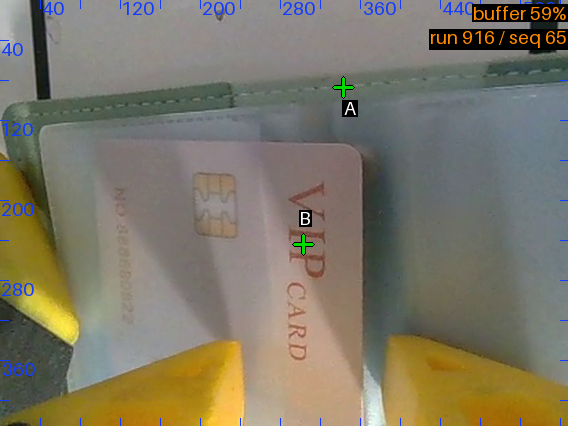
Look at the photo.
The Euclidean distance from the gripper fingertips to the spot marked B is 0.021 meters.
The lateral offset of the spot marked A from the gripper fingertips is 0.005 meters to the right.
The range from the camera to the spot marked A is 0.094 meters.
